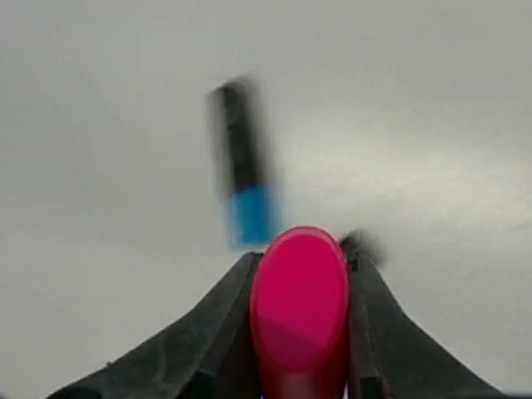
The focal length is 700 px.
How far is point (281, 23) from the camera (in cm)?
43.9
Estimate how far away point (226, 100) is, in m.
0.45
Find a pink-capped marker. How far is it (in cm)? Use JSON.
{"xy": [300, 295], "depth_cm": 11.4}
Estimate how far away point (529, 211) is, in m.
0.37
